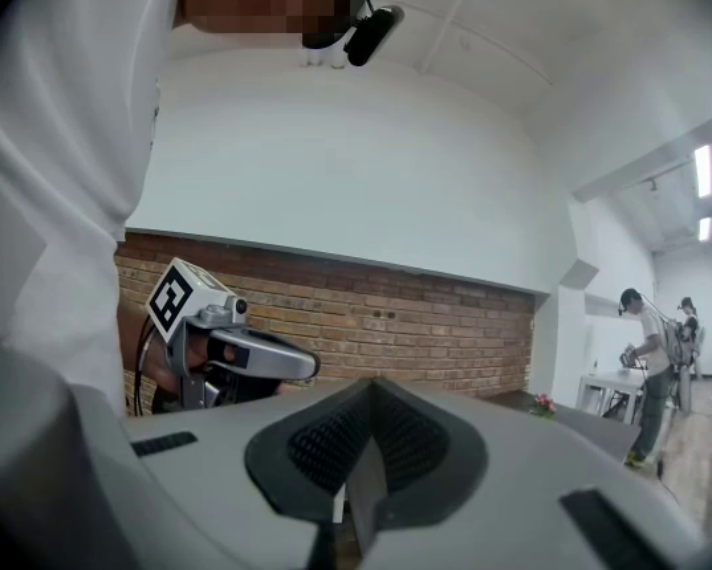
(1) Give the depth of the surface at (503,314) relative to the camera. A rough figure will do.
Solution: 106cm
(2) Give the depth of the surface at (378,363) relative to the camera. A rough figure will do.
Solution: 93cm
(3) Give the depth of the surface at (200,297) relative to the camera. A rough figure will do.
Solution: 19cm
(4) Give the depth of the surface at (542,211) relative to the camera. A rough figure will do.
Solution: 106cm
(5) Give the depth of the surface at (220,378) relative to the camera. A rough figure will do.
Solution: 20cm
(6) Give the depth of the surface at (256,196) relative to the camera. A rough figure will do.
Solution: 82cm
